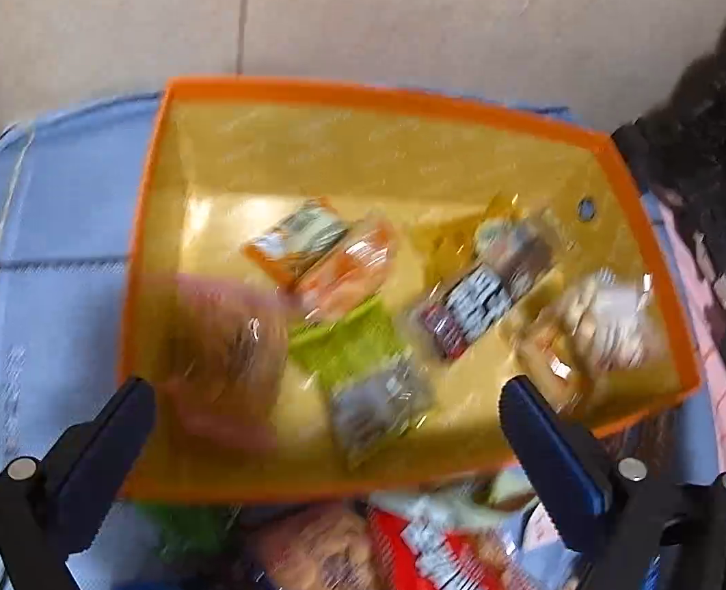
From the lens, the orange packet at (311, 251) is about 0.283m away.
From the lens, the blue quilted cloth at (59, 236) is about 0.251m away.
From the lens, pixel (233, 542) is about 0.200m away.
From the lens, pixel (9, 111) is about 0.255m away.
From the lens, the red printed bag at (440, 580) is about 0.177m away.
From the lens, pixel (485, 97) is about 0.378m away.
